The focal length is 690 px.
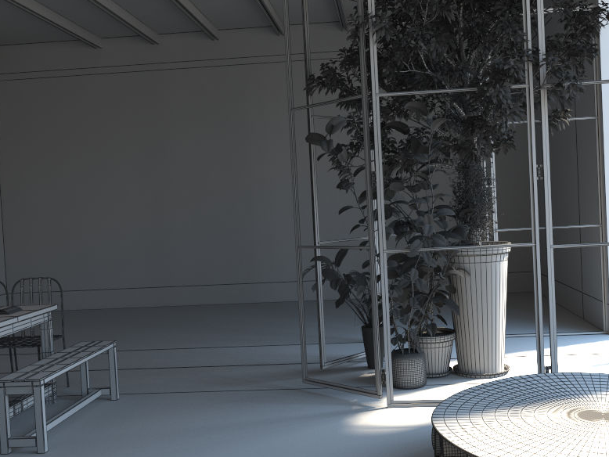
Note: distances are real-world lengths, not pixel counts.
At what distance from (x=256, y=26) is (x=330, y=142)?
655 cm

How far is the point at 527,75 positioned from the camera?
189 inches

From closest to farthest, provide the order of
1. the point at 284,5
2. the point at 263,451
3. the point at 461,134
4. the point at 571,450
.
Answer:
the point at 571,450 → the point at 263,451 → the point at 461,134 → the point at 284,5

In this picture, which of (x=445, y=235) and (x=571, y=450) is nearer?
(x=571, y=450)

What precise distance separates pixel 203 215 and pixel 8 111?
3617 millimetres

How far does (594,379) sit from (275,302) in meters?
7.27

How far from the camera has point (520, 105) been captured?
4.79 m

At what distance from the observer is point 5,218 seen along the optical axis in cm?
1150

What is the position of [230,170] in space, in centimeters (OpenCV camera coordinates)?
(-117, -92, 1103)

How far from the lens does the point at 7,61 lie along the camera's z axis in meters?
11.4

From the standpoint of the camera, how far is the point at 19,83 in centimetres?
1138

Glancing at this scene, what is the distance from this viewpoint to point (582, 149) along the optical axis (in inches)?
304

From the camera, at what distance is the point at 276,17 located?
1015 cm

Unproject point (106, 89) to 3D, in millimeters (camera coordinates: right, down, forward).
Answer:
(-3163, -2219, 11221)

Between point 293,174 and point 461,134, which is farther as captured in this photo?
point 293,174

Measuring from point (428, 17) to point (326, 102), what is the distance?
3.94 feet

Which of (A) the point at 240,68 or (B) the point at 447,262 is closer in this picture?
(B) the point at 447,262

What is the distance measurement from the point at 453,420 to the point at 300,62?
8.22 meters

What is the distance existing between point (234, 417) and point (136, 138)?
7132 millimetres

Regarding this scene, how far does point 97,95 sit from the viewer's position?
11238mm

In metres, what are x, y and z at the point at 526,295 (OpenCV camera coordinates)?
(3.31, 1.00, 10.21)

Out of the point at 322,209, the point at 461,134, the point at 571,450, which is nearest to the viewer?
the point at 571,450

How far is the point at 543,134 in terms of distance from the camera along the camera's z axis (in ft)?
15.8
